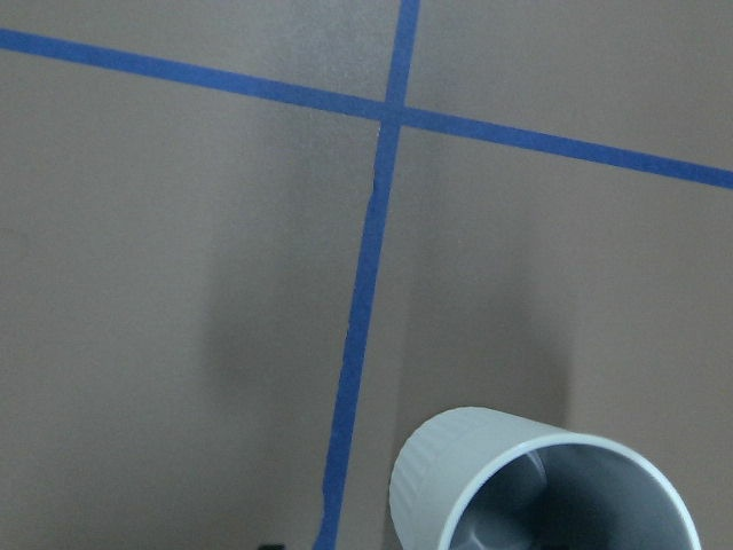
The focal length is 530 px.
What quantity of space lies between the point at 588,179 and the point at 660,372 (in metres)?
0.106

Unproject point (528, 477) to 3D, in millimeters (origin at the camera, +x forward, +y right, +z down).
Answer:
(244, 75, 94)

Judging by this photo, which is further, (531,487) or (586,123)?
(586,123)

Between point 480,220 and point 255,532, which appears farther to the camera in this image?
point 480,220

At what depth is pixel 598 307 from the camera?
270 millimetres

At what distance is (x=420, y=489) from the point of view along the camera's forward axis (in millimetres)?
201

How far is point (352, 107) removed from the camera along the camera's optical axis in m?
0.268

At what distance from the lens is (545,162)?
278 mm

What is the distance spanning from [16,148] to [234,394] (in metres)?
0.158

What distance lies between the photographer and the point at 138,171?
25.8cm

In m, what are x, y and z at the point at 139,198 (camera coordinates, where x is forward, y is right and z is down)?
(0.256, -0.110, -0.036)

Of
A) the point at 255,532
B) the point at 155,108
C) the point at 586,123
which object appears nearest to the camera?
the point at 255,532

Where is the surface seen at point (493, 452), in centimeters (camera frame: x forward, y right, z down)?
(18.3, 4.4, 6.2)

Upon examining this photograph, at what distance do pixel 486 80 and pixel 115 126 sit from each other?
19.1cm

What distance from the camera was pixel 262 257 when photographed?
0.845 feet

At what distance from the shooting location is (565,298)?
0.882 ft

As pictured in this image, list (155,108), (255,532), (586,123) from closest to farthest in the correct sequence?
(255,532) < (155,108) < (586,123)

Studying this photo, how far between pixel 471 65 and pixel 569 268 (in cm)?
11.9

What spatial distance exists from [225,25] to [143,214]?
0.346ft

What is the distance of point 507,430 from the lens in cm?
20.0

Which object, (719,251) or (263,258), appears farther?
(719,251)

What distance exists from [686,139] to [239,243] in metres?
0.246

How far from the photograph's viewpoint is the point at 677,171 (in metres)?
0.284
